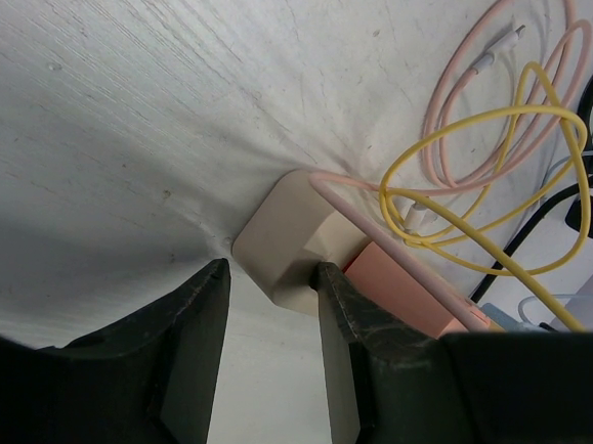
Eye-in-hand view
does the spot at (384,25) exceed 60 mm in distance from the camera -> Yes
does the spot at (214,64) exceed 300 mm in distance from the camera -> No
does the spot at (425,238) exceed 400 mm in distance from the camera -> No
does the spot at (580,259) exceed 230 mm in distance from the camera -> Yes
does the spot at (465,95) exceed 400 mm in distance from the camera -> No
